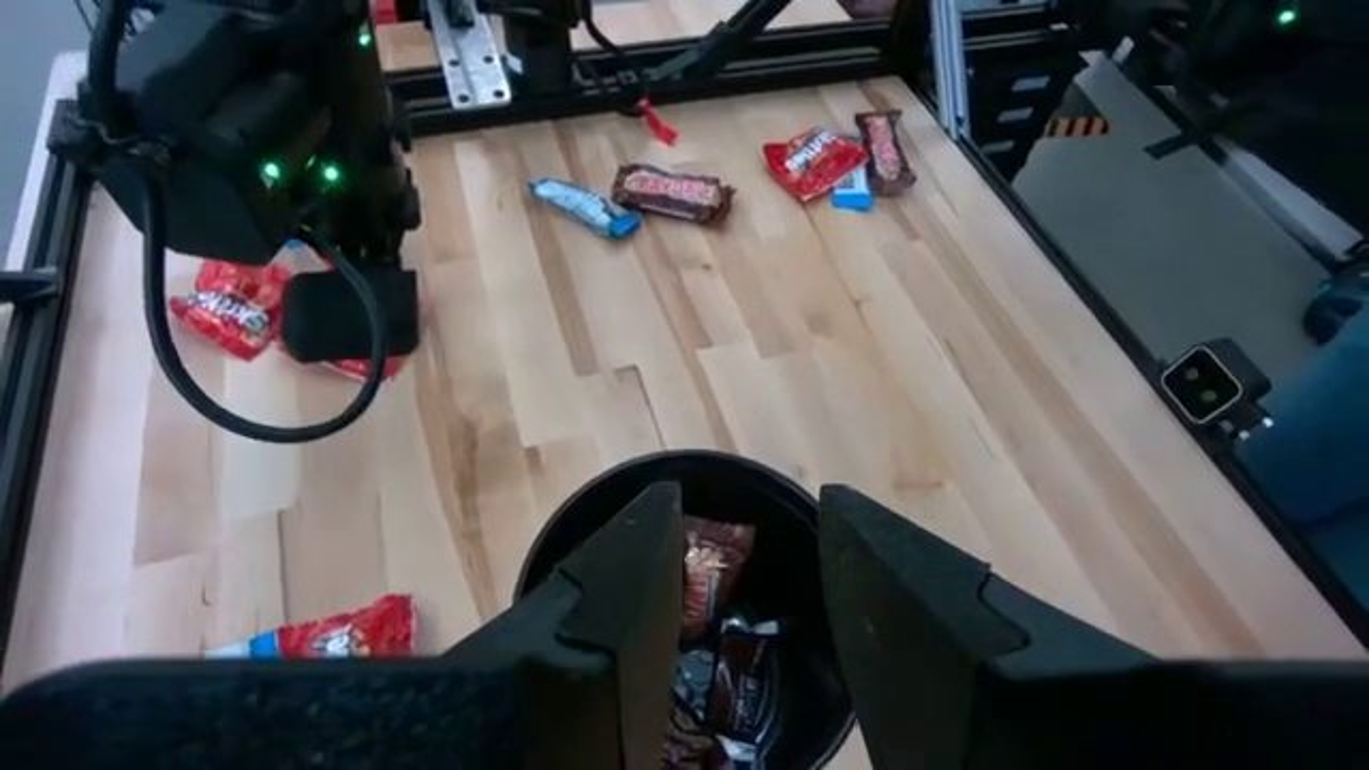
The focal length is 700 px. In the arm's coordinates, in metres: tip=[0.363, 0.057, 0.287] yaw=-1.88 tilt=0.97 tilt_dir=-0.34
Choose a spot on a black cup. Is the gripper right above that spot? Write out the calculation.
Black cup: pixel (706, 644)
Where the gripper would land: (688, 766)
Error right in the image ≈ 0.010 m
Error up in the image ≈ 0.059 m
Image right, in the arm's axes = (cos(yaw), sin(yaw)) = (cos(-1.88), sin(-1.88)) = (-0.304, -0.953)
Image up, in the arm's axes = (-sin(yaw), cos(yaw)) = (0.953, -0.304)
Move = error right × image right + error up × image up = 0.010 × (-0.304, -0.953) + 0.059 × (0.953, -0.304) = (0.053, -0.027) m
New position = tip + move = (0.363, 0.057) + (0.053, -0.027) = (0.416, 0.030) m
Length of the move = √(0.053² + (-0.027)²) = 0.059 m
Lined up (within 0.02 m)? 0.059 ≥ 0.02, so no
